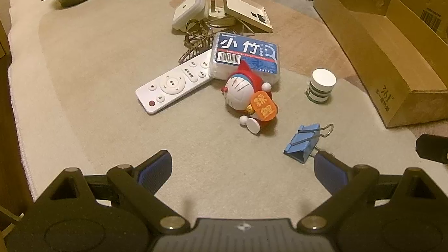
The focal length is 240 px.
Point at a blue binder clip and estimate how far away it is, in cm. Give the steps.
Position in the image: (302, 143)
Edge pixels: (292, 157), (319, 124)
Size in pixels = √((319 − 292)² + (157 − 124)²) = 43 px
True size ≈ 4.4 cm
Depth = focal length × true size ÷ size in pixels = 240 × 4.4 ÷ 43 = 24.6 cm
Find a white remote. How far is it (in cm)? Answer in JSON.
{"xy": [171, 86], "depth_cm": 27.5}
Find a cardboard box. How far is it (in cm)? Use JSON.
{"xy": [414, 80], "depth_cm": 34.0}
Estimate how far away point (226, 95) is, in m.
0.255
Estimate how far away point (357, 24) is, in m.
0.321
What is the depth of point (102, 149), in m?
0.220
